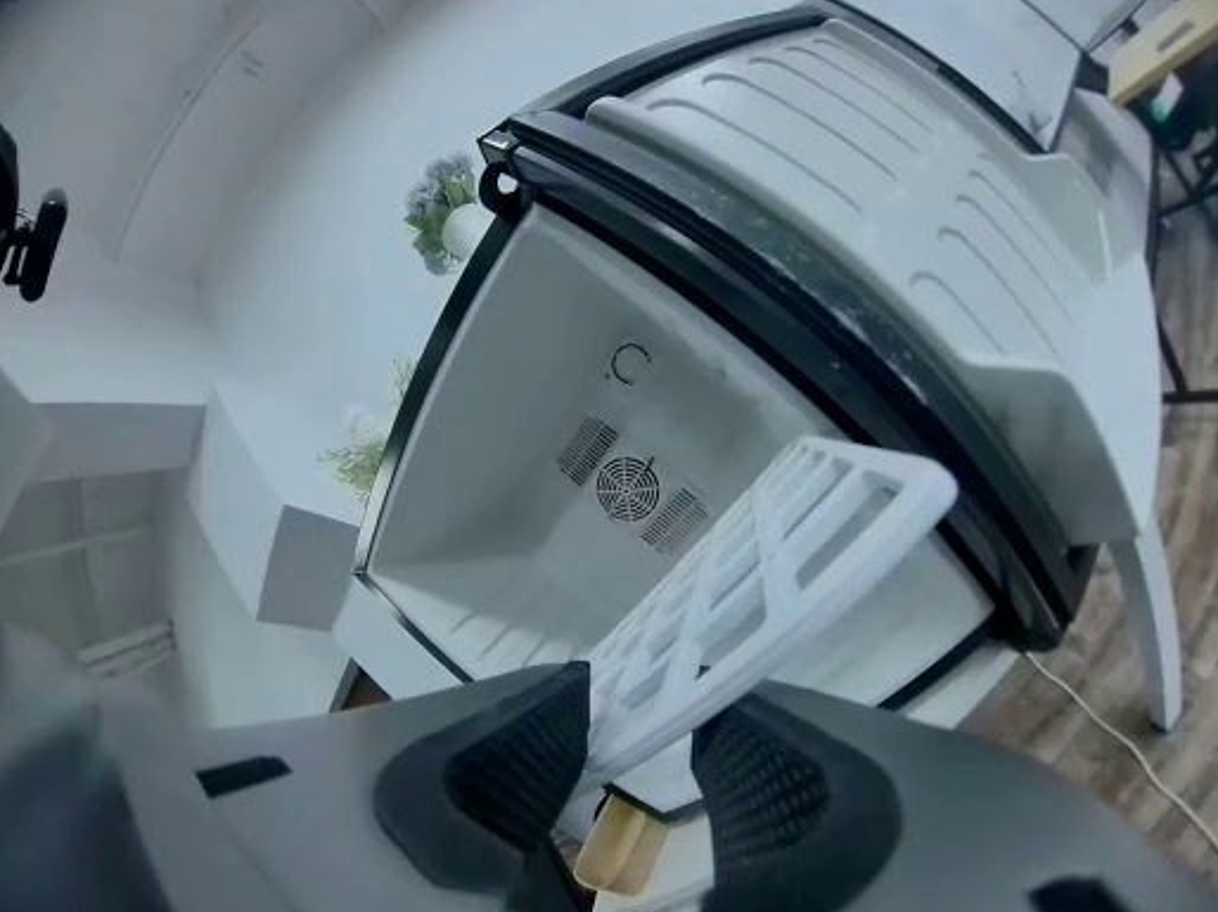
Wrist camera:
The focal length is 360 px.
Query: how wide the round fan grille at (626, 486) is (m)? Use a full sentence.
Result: Measured across, the round fan grille at (626, 486) comes to 0.077 m.
